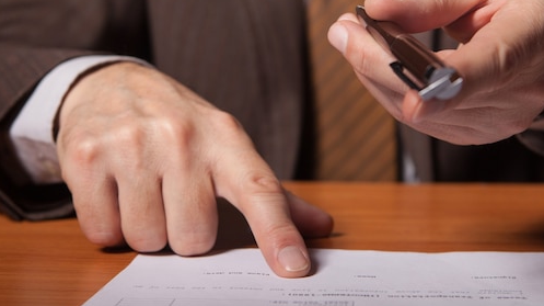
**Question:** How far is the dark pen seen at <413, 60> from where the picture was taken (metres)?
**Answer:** The dark pen seen at <413, 60> lies at roughly 0.56 m from the camera.

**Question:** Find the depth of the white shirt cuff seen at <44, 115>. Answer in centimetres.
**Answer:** Looking through the camera, the white shirt cuff seen at <44, 115> is about 79 cm away.

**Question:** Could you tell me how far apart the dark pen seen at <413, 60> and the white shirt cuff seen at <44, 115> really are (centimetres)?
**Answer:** The distance of the dark pen seen at <413, 60> from the white shirt cuff seen at <44, 115> is about 34 cm.

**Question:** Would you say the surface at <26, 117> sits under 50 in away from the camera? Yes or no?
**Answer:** yes

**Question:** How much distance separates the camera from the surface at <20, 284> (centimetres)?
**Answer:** The distance from the camera to the surface at <20, 284> is 63 cm.

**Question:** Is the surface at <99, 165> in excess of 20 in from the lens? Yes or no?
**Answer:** yes

